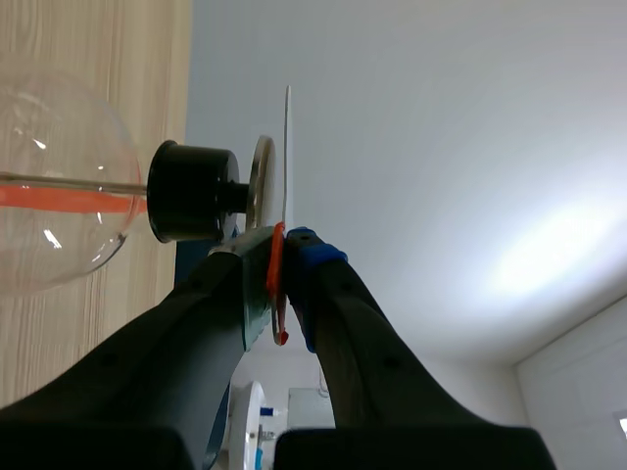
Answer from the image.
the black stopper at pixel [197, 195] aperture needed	3.5 centimetres
